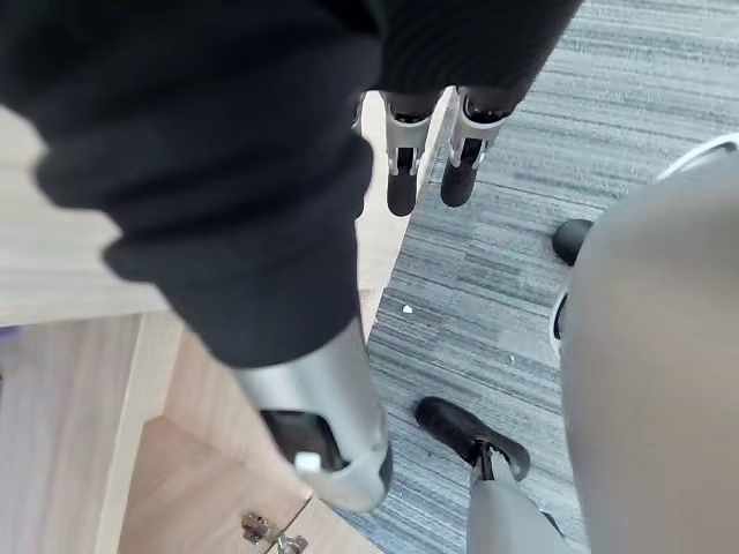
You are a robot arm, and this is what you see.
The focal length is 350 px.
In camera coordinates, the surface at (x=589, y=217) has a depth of 534 mm.
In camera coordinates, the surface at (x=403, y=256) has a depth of 634 mm.
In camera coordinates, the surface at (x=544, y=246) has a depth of 557 mm.
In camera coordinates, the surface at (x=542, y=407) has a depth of 565 mm.
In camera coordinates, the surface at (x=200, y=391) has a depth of 691 mm.
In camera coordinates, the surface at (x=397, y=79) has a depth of 64 mm.
